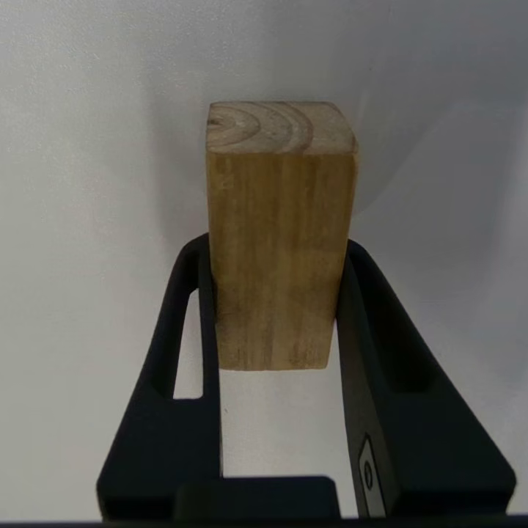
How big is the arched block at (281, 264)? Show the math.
Real span ≈ 6.3 cm
Edge pixels: (281, 101), (281, 369)
Span in the image = 369 − 101 = 268 px
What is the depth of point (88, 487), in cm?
21.7
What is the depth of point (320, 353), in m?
0.113
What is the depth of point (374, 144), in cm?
11.3
